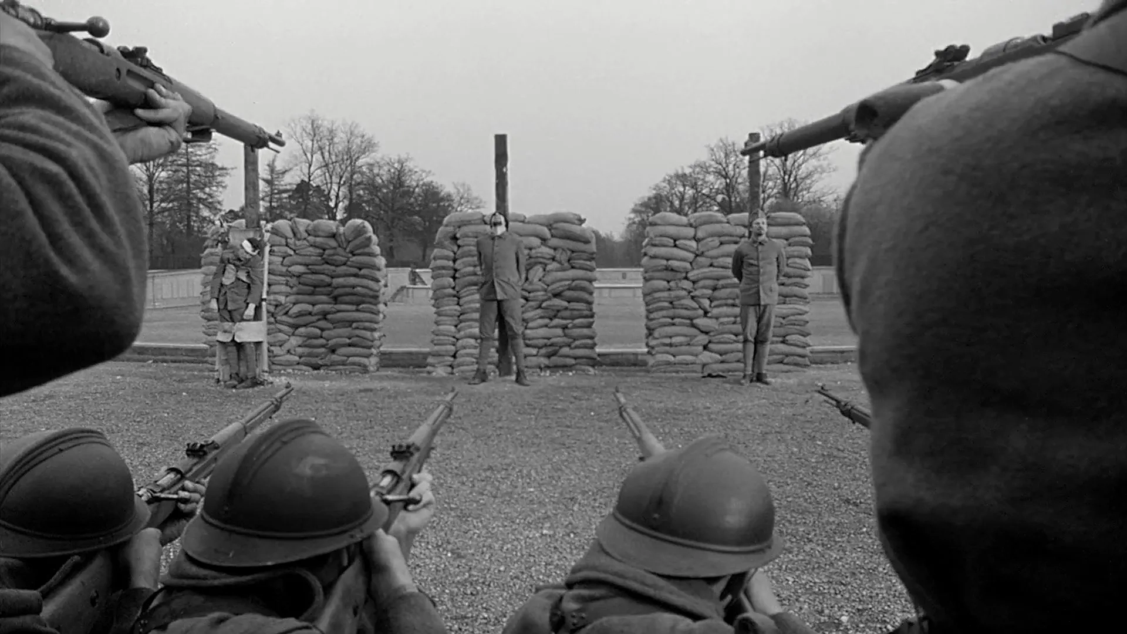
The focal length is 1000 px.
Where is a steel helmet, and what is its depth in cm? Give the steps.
Pixel: (282, 500)
Opposite edges: (181, 538), (363, 475)
Span in pixels = sqrt((363 - 181)**2 + (538 - 475)**2) = 193 px
Physical span ~ 24.4 cm
Depth = focal length * physical span / span in pixels = 1000 * 24.4 / 193 = 126.4 cm
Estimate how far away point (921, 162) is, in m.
0.977
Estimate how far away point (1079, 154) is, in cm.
96.3
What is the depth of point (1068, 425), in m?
0.966
